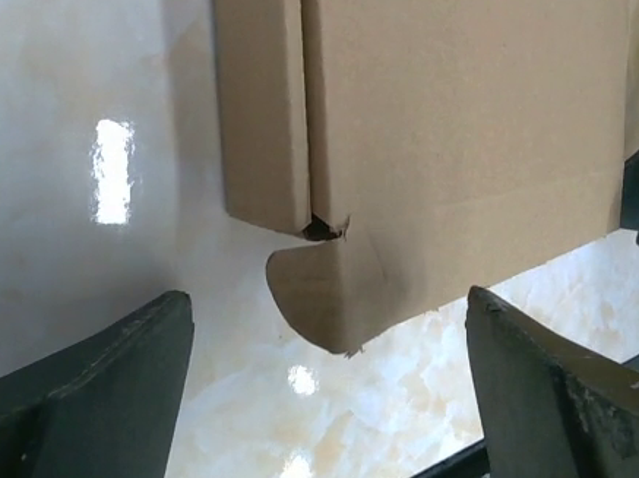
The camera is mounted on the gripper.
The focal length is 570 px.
How far off is point x=404, y=442 from the box at x=461, y=85? [inches]

about 5.8 in

Compute the depth difference, the box at x=461, y=85 minus point x=95, y=162. [inches]

about 1.3 in

What is the Euclidean distance between point x=534, y=420 and point x=94, y=161? [inches]

about 4.2 in

Does point x=534, y=420 or point x=404, y=442 sit farther from the camera?

point x=404, y=442

Point x=94, y=161 vs point x=638, y=142, which is nearer the lens?

point x=94, y=161

Camera-to-point x=189, y=160 range? [inches]

about 5.9 in

How far does point x=394, y=249 lie from the point of view of this shot? [inches]

about 5.9 in

